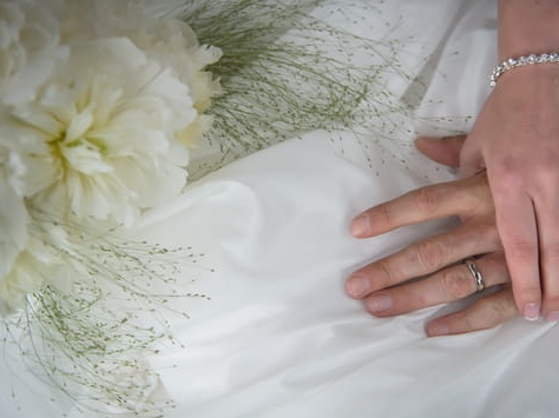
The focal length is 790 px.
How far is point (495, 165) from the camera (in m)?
0.579
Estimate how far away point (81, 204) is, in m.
0.431
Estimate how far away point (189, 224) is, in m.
0.533
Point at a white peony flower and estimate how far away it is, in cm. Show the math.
Location: (102, 134)
Edges: (26, 184), (182, 83)
Size in the image = sqrt((182 - 26)^2 + (184 - 83)^2) = 186 px
Physical size: about 10.0 cm
Distance from the camera = focal length * physical size / size in the image = 790 * 10.0 / 186 = 42.5 cm
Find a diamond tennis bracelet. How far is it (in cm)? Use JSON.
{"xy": [545, 60], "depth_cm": 59.9}
